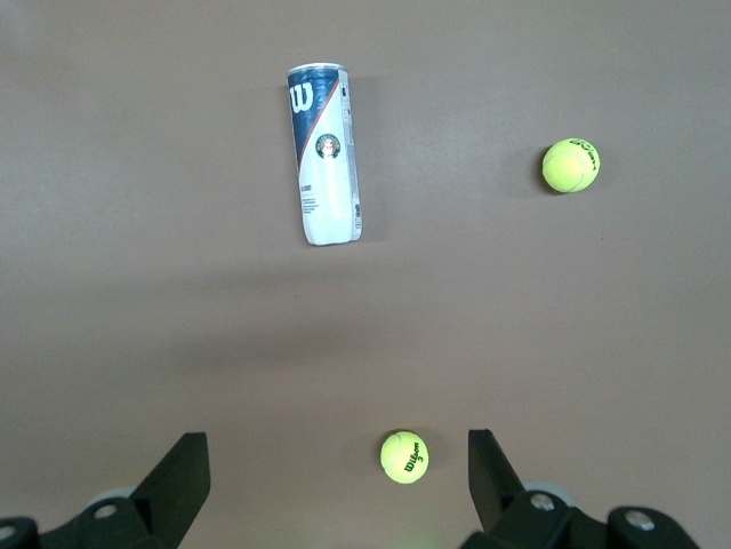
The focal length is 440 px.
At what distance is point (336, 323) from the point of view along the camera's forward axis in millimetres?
626

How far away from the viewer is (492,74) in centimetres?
56.7

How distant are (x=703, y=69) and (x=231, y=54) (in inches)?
23.89

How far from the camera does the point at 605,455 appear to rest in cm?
66.2

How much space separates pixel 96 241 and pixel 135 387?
0.709 feet

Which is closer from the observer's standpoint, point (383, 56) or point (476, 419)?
point (383, 56)

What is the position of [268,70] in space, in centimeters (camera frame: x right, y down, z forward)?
(-12.8, -26.6, 56.8)

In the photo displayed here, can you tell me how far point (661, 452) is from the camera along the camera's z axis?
66.0cm

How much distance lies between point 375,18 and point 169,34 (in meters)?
0.264

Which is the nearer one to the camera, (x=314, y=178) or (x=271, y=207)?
(x=314, y=178)

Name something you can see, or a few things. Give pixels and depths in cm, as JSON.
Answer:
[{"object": "tennis can", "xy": [323, 152], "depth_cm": 51.9}]

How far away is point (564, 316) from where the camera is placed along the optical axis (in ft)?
2.049

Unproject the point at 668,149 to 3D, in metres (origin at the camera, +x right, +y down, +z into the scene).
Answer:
(0.400, -0.169, 0.582)

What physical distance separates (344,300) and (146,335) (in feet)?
0.947

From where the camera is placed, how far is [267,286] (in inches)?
24.31

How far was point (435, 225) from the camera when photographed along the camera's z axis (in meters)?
0.603

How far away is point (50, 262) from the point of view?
61.2cm
